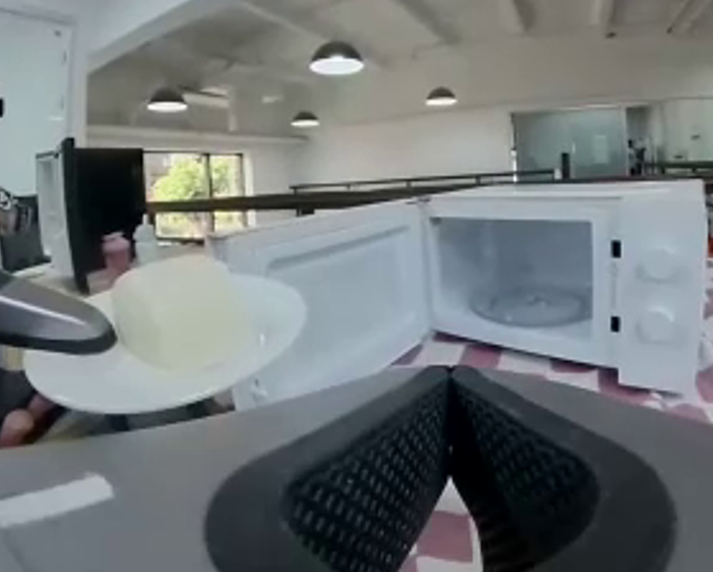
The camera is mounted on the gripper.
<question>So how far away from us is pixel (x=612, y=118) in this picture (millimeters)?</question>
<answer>4116 millimeters</answer>
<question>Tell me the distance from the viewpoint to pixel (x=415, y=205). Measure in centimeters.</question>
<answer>62.2 centimeters</answer>
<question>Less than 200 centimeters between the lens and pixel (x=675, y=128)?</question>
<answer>no</answer>
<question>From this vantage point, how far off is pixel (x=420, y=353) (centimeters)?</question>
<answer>65.6 centimeters</answer>
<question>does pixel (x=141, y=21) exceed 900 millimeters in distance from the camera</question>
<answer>yes</answer>
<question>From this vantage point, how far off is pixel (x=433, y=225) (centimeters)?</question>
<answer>64.5 centimeters</answer>
